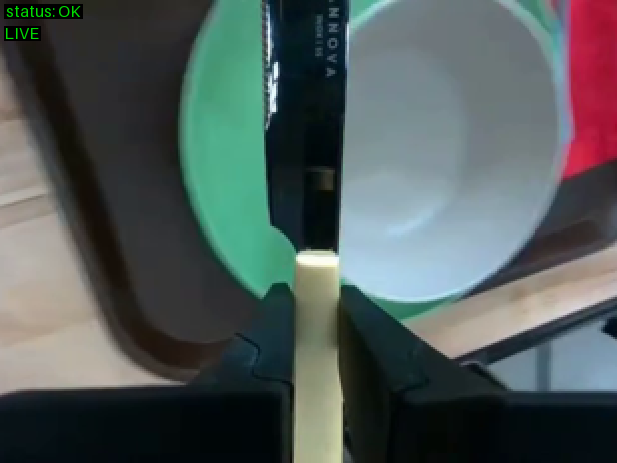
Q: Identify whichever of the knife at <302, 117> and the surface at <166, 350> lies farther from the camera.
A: the surface at <166, 350>
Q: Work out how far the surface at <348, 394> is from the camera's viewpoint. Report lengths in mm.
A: 92 millimetres
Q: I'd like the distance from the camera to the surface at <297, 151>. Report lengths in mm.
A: 85 millimetres
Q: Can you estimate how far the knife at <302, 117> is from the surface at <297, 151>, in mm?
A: 7 millimetres
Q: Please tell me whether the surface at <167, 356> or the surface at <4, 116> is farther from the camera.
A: the surface at <167, 356>
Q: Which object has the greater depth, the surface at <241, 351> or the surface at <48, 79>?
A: the surface at <48, 79>
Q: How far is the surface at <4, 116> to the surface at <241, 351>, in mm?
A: 237 millimetres
